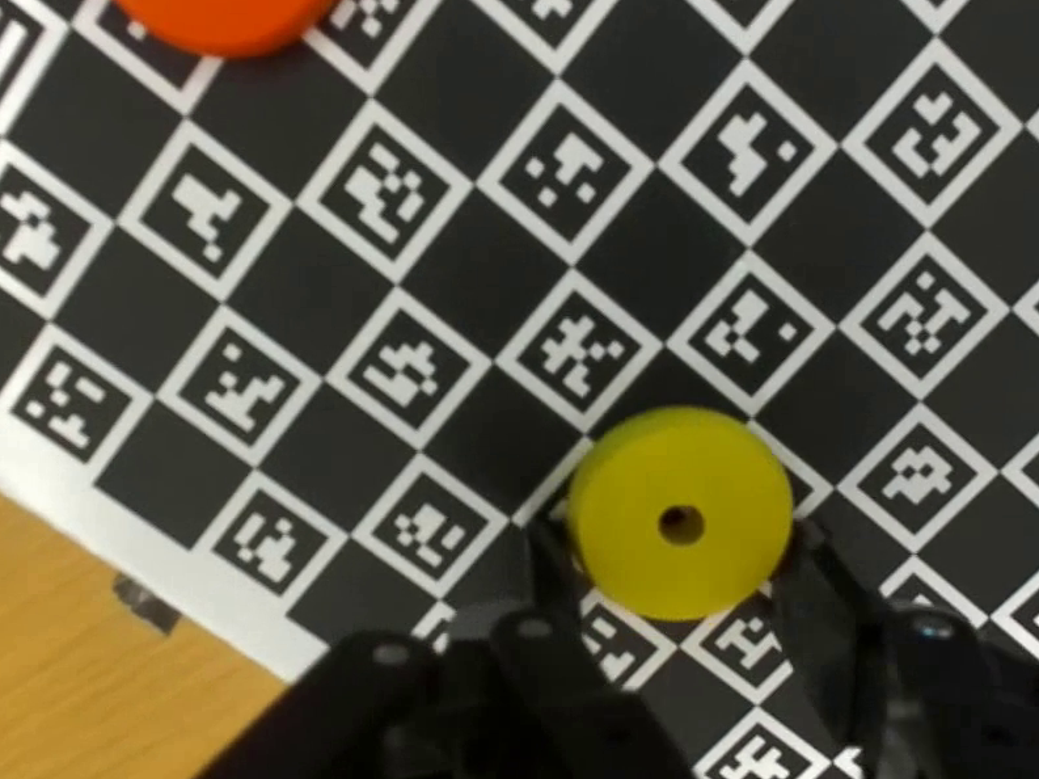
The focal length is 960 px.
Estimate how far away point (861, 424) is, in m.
0.162
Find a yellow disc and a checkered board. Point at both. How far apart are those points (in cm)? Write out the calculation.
Yellow disc: at (645, 505), depth ~ 15.7 cm
Checkered board: at (501, 453), depth ~ 16.3 cm
Offset in the image plane ~ 2.5 cm
Depth offset = 16.3 - 15.7 = 0.6 cm
Straight-line distance = sqrt(offset in the image plane**2 + depth offset**2) = sqrt(2.5**2 + 0.6**2) = 2.6 cm
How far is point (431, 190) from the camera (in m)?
0.149
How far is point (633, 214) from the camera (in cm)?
15.0
